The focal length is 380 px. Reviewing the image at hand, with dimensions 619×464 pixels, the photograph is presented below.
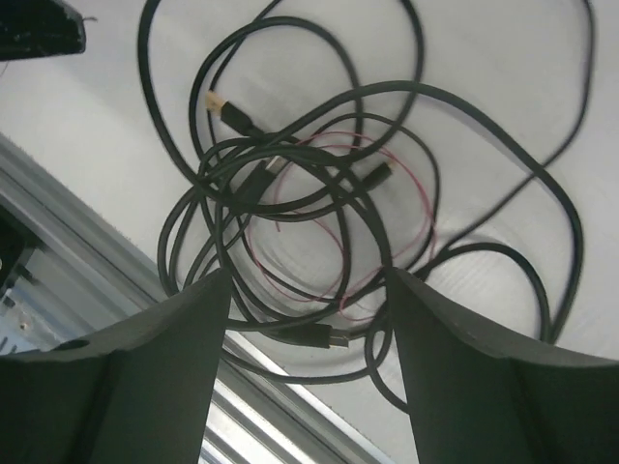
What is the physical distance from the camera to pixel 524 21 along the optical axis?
235 mm

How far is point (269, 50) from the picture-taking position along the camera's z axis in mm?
258

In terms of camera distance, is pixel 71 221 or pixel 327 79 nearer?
pixel 327 79

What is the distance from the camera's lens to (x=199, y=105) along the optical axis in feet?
0.881

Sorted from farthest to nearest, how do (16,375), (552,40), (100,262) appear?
(100,262) → (552,40) → (16,375)

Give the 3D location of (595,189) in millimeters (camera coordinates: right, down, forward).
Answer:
(177, -25, 238)

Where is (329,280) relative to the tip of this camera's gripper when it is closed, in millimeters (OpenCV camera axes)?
(11, 18, 117)

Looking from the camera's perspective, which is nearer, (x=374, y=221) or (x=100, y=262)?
(x=374, y=221)

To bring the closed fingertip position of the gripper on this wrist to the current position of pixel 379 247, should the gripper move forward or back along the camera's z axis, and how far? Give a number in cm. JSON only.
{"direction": "forward", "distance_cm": 10.7}

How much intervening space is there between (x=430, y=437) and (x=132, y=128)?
27.7cm

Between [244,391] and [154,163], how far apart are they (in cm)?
18.4

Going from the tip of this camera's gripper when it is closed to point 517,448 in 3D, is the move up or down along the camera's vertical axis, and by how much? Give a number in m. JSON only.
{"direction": "down", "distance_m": 0.019}

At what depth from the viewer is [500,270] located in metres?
0.250

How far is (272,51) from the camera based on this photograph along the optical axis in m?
0.258

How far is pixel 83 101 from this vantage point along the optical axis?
282mm

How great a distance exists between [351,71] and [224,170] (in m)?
0.106

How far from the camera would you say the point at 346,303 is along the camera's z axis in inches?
10.35

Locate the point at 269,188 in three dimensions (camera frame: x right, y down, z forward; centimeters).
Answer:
(-3.2, -2.9, 26.7)

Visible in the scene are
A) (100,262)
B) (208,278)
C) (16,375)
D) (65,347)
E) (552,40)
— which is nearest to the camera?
(16,375)

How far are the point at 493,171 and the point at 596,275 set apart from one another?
0.094 m

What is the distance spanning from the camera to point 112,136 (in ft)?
0.923

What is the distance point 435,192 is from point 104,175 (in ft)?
0.800

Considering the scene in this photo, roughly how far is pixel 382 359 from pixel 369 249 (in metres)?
0.077

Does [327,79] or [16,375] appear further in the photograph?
[327,79]

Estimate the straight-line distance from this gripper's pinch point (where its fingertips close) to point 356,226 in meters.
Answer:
0.117

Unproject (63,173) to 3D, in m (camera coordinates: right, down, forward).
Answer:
(-0.197, -0.044, 0.291)

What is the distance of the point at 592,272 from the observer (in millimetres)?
242
